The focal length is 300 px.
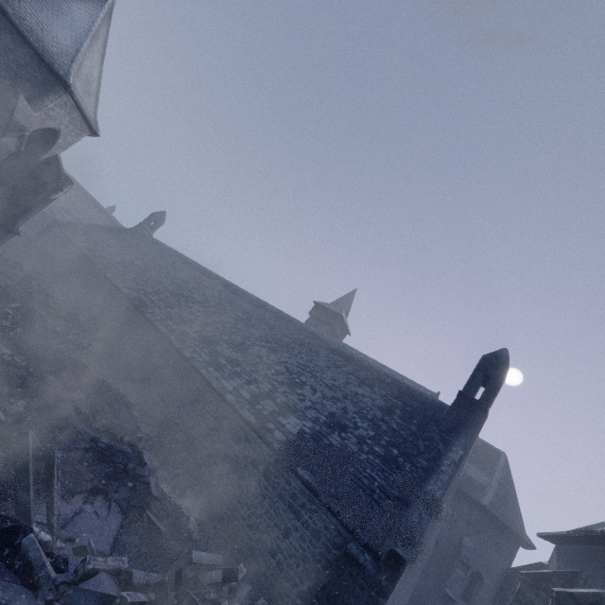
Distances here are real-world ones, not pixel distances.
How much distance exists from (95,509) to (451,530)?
21.1m

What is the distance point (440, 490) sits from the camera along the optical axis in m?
9.55

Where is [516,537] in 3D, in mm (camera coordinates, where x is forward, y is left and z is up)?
(18922, -13393, -14694)

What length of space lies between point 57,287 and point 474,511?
102ft

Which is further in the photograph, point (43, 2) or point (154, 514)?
point (43, 2)

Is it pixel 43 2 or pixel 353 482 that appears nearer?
pixel 353 482

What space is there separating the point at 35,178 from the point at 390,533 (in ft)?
58.6

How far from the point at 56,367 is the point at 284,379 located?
8.36 metres

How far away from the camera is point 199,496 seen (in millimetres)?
9648

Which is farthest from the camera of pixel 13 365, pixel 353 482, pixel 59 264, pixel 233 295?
pixel 59 264

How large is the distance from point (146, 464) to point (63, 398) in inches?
118

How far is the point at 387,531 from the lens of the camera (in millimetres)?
8141

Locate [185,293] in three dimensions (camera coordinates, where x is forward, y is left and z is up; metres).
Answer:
(22.19, 8.56, 0.66)

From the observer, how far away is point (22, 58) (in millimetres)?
9953

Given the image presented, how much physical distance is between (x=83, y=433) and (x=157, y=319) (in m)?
10.1

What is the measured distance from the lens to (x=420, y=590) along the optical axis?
17781 mm

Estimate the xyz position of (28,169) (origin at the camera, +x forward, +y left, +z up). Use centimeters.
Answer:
(1222, 1105, 536)

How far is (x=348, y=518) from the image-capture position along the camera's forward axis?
8039mm

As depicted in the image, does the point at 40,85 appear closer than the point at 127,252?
Yes

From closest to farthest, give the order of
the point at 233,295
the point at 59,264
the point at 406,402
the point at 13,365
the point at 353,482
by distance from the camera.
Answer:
the point at 13,365 → the point at 353,482 → the point at 406,402 → the point at 233,295 → the point at 59,264

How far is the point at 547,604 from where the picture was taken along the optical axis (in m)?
10.1

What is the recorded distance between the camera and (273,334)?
18625 millimetres

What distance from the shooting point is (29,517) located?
4859 millimetres
